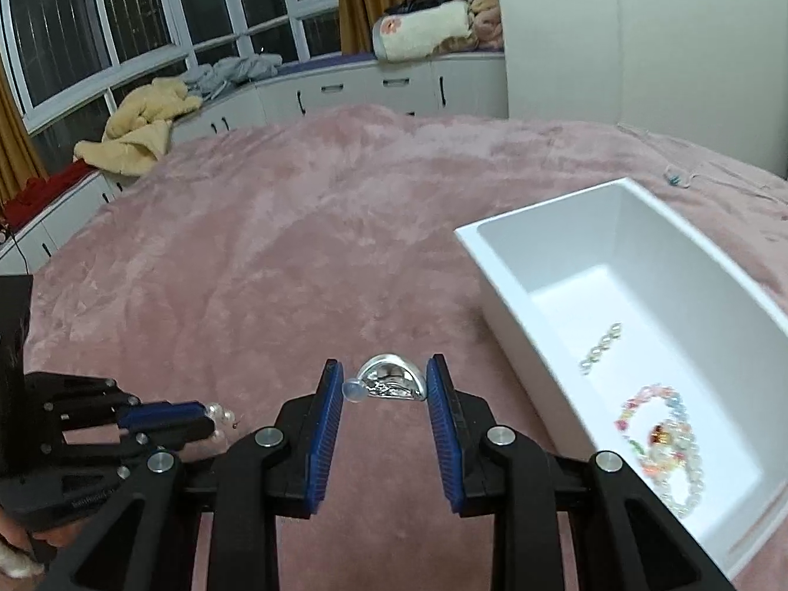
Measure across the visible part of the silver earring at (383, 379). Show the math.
Real size: about 1.5 cm
Opposite edges: (383, 354), (384, 399)
Apparent size = sqrt((384 - 383)^2 + (399 - 354)^2) = 45 px
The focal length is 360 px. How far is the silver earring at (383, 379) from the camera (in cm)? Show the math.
Depth = focal length * real size / apparent size = 360 * 1.5 / 45 = 12.0 cm
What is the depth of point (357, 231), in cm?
42.1
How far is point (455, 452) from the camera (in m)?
0.08
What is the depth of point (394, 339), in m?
0.32
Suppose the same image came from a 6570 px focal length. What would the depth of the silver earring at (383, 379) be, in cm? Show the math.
Depth = focal length * real size / apparent size = 6570 * 1.5 / 45 = 219.0 cm
